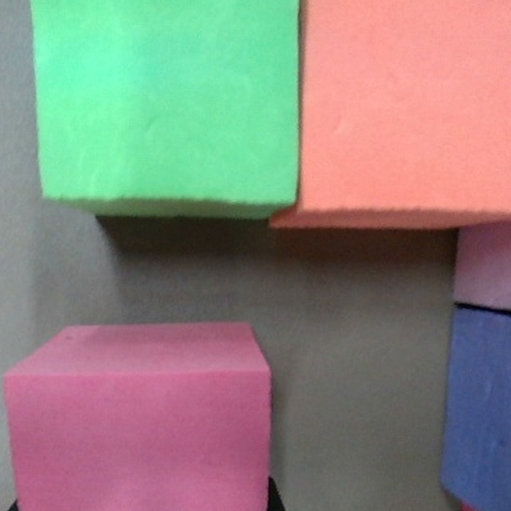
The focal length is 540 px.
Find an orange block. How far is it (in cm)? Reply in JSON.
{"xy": [437, 73], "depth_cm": 11.8}
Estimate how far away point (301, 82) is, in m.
0.119
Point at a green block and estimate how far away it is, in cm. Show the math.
Location: (164, 73)
Endpoints: (36, 96), (297, 96)
Span in the image = 297 - 36 = 261 px
True span ≈ 5.8 cm
Distance = focal length * true span / span in the image = 540 * 5.8 / 261 = 12.0 cm
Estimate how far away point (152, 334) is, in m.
0.163
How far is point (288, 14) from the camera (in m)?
0.116
